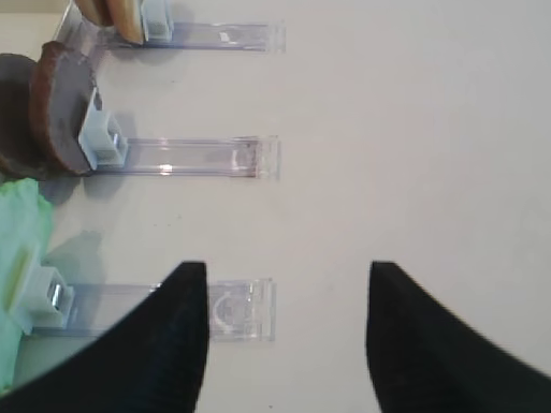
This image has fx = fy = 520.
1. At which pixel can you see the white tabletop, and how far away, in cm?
(x=425, y=107), 43 cm
